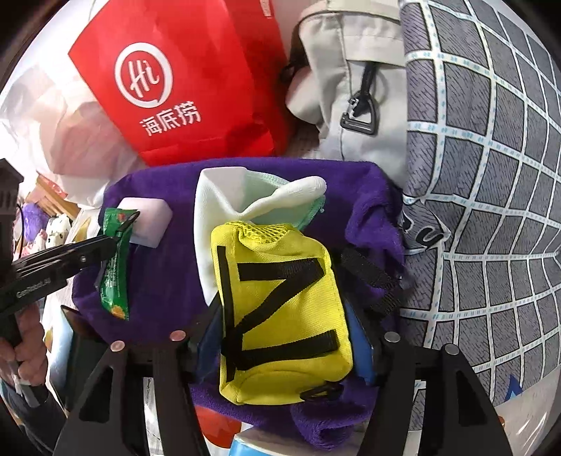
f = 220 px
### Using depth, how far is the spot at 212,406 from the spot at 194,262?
approx 132 mm

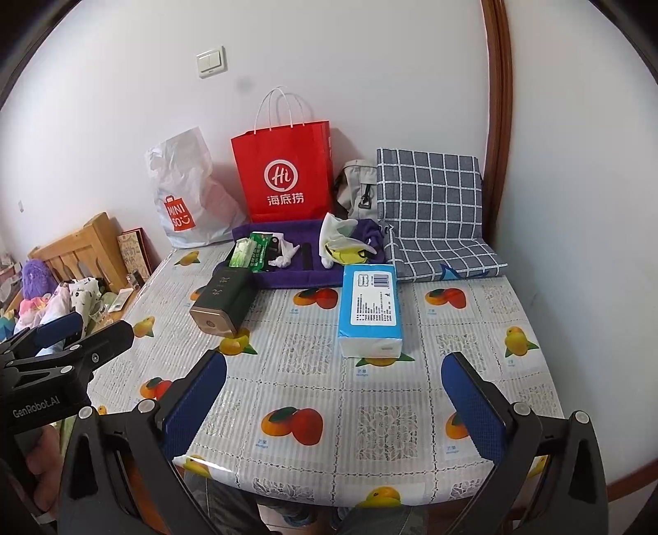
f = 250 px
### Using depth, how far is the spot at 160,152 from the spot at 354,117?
approx 506 mm

